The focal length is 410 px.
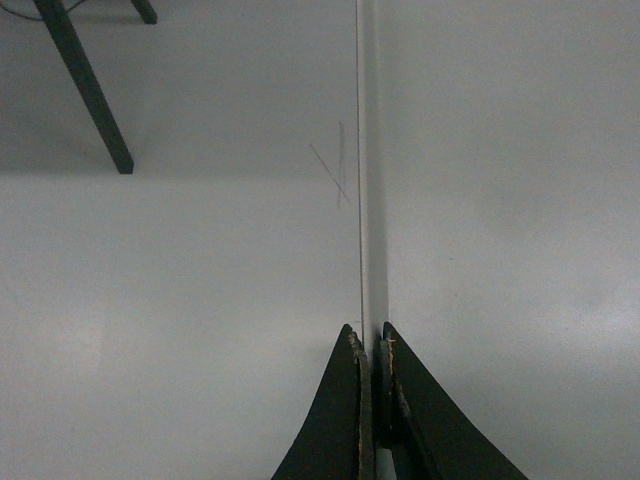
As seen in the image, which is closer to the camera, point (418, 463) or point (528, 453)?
point (418, 463)

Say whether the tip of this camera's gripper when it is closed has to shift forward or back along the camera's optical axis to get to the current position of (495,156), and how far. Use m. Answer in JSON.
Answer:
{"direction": "forward", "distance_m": 0.023}

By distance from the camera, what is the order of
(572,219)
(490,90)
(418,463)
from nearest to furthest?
(418,463)
(572,219)
(490,90)

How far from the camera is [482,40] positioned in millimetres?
148

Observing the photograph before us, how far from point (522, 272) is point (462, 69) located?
75 millimetres

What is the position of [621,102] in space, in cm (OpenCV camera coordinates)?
(10.4, -5.1, 14.2)

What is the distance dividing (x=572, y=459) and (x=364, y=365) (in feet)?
0.218

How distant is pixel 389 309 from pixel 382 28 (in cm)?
11.0

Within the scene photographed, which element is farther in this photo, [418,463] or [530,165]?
[530,165]

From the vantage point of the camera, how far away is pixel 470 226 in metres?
0.115

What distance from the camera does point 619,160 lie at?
0.136 metres

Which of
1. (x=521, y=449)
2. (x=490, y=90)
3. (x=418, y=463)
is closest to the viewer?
(x=418, y=463)

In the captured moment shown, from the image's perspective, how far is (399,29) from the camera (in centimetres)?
15.2

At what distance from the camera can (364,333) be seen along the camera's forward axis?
0.384 feet

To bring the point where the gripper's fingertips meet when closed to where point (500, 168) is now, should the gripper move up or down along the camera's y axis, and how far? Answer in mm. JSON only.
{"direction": "up", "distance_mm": 46}

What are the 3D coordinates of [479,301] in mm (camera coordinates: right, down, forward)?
(42, 15, 112)

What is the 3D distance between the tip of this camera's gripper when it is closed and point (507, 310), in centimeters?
4.1

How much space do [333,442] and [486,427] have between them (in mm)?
52

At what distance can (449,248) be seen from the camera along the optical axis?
11.9cm

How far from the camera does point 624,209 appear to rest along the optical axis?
134 millimetres

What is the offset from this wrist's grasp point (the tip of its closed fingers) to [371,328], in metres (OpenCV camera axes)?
(0.004, 0.001, 0.014)

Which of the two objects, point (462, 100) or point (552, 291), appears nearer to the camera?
point (552, 291)

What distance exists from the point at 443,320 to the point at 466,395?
21mm

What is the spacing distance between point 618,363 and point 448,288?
0.168ft

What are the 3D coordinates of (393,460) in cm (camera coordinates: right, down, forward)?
(1.4, 4.6, 8.5)

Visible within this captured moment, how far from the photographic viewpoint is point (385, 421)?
86 mm

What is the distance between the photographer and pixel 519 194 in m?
0.116
